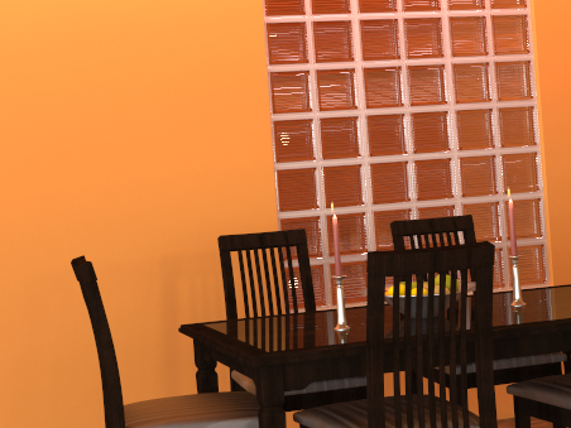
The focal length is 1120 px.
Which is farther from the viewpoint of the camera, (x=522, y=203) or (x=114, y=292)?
(x=522, y=203)

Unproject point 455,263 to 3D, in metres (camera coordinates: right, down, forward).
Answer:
(0.35, 0.10, 2.37)

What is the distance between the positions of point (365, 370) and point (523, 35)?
2.14m

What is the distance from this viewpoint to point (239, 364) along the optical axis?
273 cm

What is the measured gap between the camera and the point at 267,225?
157 inches

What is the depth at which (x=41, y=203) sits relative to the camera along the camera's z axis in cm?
374

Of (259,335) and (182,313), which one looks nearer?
(259,335)

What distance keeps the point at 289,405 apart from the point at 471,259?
90 cm

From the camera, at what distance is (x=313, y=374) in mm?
2566

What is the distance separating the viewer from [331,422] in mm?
2562

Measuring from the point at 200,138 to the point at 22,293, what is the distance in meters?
0.81

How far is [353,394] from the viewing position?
3.14 meters

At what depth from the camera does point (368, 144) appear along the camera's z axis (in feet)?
13.5

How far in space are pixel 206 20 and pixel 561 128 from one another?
4.76ft

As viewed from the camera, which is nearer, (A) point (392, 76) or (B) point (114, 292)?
(B) point (114, 292)

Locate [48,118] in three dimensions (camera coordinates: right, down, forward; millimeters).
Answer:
(-801, -325, 3739)

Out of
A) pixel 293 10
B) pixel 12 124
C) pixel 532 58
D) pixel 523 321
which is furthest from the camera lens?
pixel 532 58

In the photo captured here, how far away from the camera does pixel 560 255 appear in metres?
4.37

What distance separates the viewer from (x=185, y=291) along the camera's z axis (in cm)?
390

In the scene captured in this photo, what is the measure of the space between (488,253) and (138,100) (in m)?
1.78

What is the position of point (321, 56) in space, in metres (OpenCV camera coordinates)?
(0.13, -0.57, 4.07)

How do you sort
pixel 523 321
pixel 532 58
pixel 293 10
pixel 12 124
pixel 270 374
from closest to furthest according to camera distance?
pixel 270 374 < pixel 523 321 < pixel 12 124 < pixel 293 10 < pixel 532 58

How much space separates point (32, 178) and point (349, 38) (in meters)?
1.26
